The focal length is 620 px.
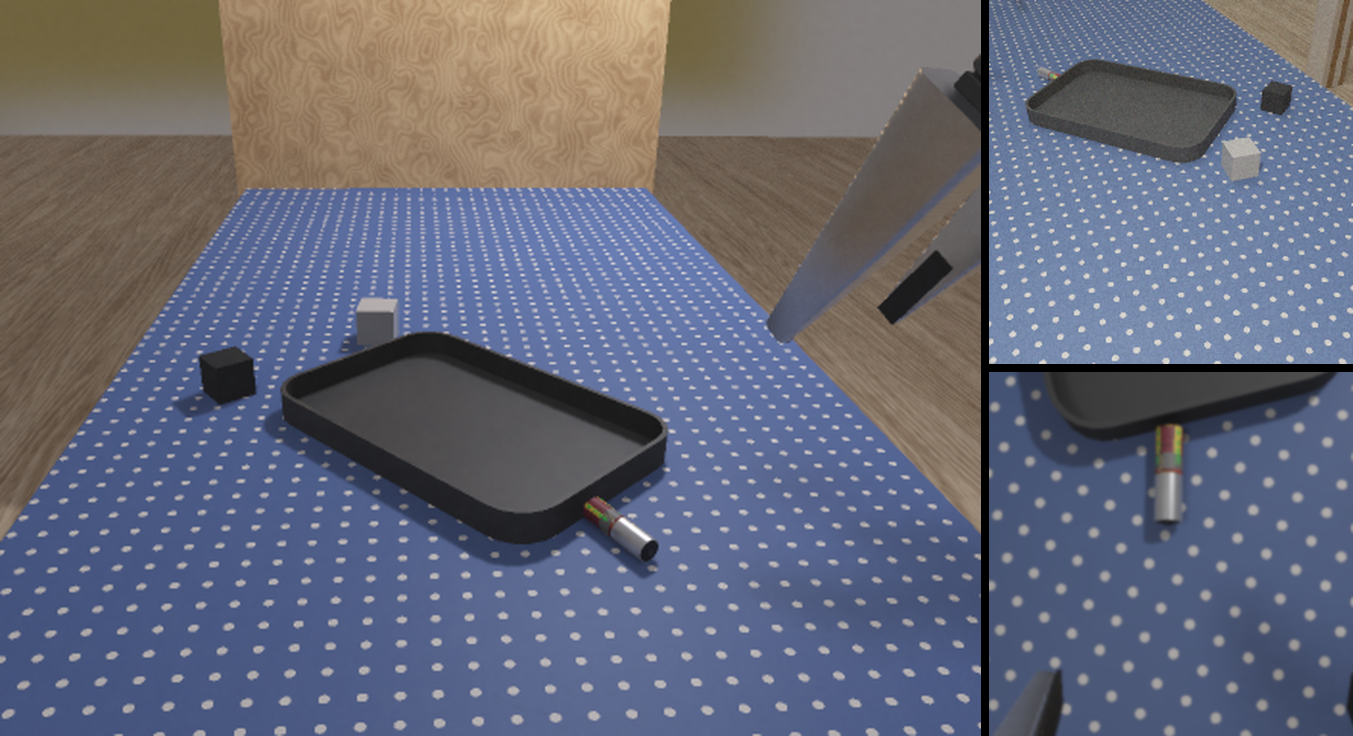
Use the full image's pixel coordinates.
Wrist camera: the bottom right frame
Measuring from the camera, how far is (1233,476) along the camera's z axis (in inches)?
12.75

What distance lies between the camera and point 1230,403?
12.40 inches

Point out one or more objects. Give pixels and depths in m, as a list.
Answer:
- battery (1169, 475): 0.312 m

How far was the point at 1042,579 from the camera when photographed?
0.33 metres

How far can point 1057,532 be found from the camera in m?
0.33

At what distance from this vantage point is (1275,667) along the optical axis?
30.9cm
